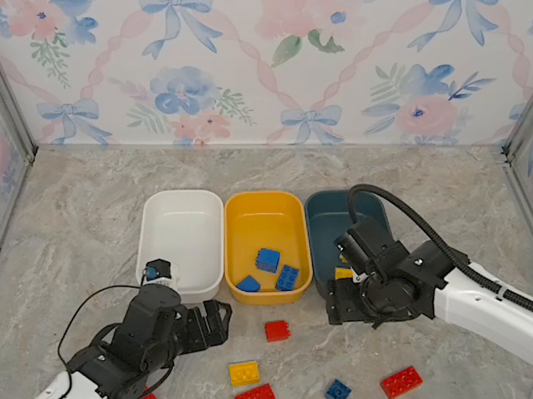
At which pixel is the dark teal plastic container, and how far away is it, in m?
(331, 213), 1.094 m
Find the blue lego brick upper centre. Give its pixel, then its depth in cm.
(288, 276), 98.6 cm
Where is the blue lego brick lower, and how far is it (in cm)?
(268, 260), 101.2 cm
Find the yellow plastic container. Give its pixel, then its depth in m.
(279, 221), 1.081 m
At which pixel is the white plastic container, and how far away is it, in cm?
(185, 227), 109.3 cm
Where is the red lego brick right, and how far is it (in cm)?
(395, 386), 85.3 cm
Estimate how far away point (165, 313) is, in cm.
64.6
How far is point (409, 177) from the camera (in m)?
1.179
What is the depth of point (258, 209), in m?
1.071
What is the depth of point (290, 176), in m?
1.180
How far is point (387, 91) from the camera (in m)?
1.149
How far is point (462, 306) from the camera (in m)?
0.547
